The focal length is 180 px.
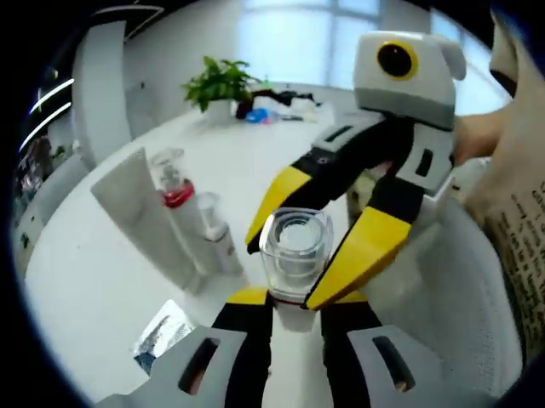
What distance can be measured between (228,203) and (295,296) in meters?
0.290

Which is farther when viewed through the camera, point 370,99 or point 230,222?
point 230,222

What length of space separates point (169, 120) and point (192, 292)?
9.469 ft

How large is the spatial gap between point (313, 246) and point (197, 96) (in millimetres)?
924

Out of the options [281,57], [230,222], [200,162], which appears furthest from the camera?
[281,57]

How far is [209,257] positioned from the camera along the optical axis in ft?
0.646

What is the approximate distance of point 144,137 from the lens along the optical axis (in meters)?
0.758

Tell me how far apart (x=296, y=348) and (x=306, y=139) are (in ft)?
2.045

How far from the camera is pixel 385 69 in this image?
7.5 cm

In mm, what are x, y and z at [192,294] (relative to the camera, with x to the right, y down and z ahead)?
(-128, 113, 193)

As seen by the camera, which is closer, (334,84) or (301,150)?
(301,150)

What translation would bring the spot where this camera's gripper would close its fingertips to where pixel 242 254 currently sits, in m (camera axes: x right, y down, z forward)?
(-0.067, 0.017, 0.129)

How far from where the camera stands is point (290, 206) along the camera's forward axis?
0.290 feet

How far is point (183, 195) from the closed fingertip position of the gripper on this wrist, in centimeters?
12.3

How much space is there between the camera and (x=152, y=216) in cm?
12.5

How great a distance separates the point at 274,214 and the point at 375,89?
0.106 meters

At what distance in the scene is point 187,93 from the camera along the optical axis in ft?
2.180

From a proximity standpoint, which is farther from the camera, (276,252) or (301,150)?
(301,150)

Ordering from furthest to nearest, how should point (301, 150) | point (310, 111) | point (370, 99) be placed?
point (310, 111), point (301, 150), point (370, 99)

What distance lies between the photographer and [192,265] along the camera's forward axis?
19.1 centimetres

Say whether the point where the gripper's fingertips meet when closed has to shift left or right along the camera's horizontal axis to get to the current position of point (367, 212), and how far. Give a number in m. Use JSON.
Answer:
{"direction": "right", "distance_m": 0.033}

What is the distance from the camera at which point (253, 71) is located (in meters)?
1.633

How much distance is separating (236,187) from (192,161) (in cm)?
22.7

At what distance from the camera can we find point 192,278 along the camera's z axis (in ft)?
0.612

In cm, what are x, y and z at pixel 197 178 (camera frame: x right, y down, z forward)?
(-22.8, -7.7, 40.5)

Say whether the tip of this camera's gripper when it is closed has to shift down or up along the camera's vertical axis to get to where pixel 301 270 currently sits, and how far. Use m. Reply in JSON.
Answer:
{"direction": "up", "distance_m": 0.026}

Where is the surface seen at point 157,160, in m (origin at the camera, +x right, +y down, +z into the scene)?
(-0.124, -0.046, 0.133)
